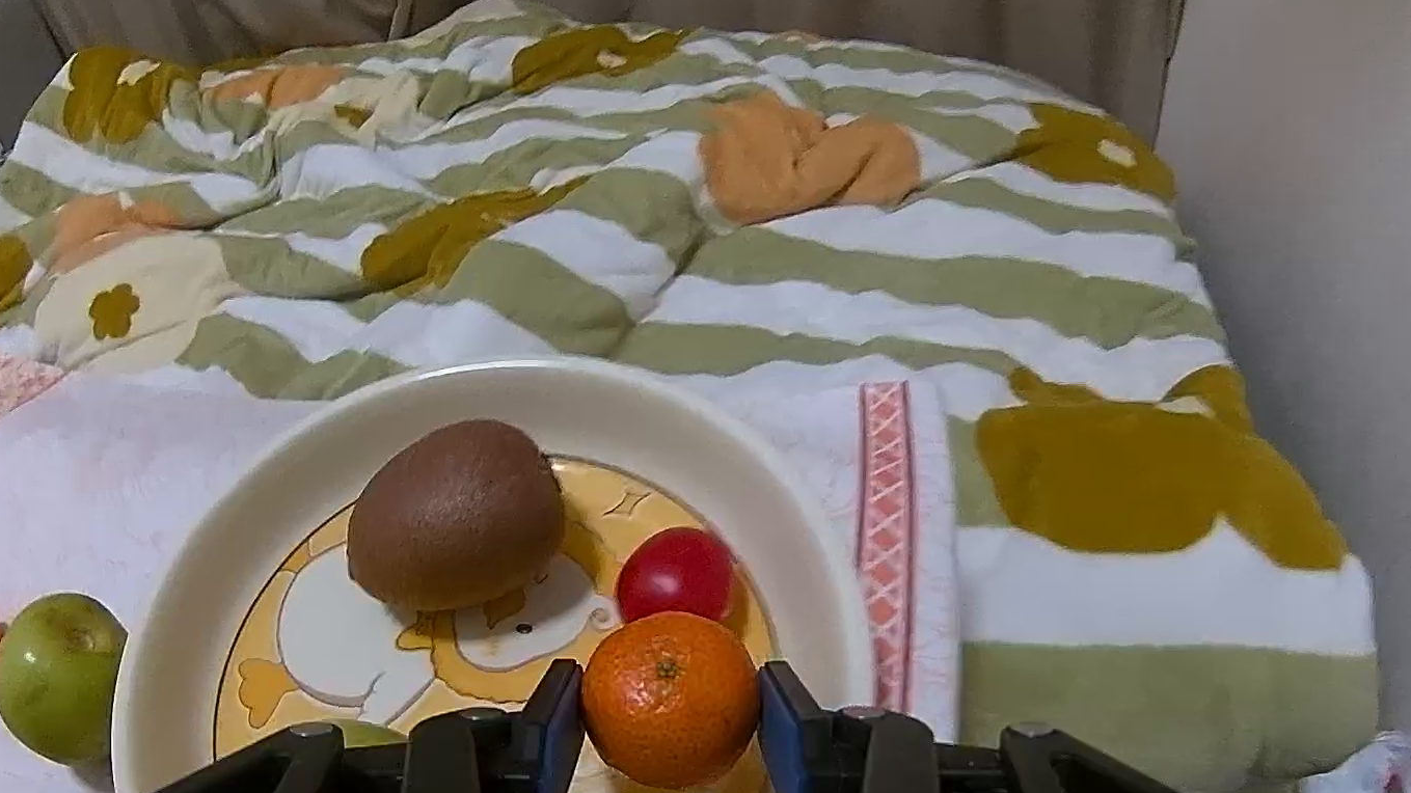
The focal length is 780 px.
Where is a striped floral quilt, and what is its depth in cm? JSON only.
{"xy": [654, 220], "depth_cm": 62.7}
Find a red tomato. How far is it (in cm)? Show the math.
Location: (676, 572)
Edges: (619, 575), (734, 574)
Span in pixels = √((734 − 619)² + (575 − 574)²) = 115 px
Real span ≈ 3.0 cm
Depth = focal length × real span / span in pixels = 780 × 3.0 / 115 = 20.3 cm
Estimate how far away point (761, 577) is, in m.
0.207
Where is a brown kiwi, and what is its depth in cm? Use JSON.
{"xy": [454, 513], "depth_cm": 19.5}
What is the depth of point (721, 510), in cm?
22.0
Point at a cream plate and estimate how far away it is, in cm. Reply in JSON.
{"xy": [177, 577], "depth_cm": 19.9}
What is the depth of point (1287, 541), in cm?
29.7
